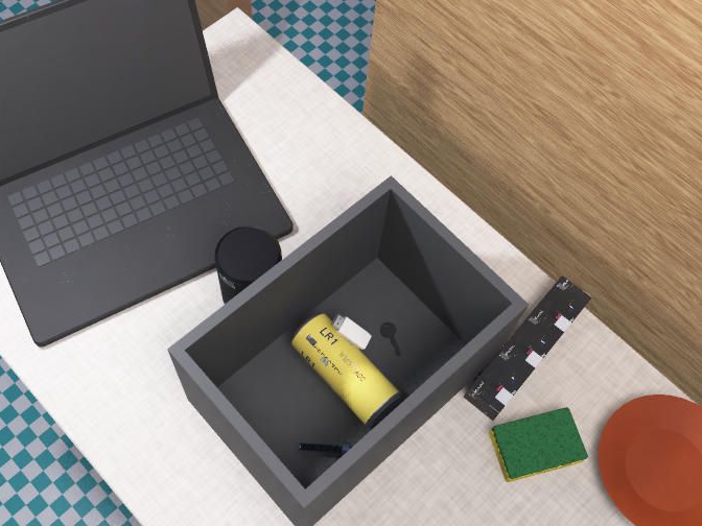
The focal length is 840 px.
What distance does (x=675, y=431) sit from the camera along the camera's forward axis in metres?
0.97

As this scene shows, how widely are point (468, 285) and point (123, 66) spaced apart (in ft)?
1.64

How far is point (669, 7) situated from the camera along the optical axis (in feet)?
3.52

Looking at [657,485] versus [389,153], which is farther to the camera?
[389,153]

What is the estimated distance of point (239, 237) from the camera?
0.93 meters

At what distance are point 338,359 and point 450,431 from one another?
0.510ft

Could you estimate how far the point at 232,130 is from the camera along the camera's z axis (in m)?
1.11

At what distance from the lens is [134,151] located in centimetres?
108.3

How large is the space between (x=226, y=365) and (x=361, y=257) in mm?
207

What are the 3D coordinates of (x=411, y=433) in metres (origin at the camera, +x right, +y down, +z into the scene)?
(0.067, 0.190, 0.938)

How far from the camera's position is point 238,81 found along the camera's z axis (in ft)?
3.80

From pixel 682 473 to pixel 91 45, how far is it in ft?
2.75

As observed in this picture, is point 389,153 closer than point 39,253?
No

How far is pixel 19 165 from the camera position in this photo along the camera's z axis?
104.3 cm

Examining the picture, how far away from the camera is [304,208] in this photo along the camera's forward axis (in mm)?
1076

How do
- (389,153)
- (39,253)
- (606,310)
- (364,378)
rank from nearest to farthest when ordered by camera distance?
1. (364,378)
2. (39,253)
3. (389,153)
4. (606,310)

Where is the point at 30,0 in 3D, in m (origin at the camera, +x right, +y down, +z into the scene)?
(-0.918, -0.753, 2.382)
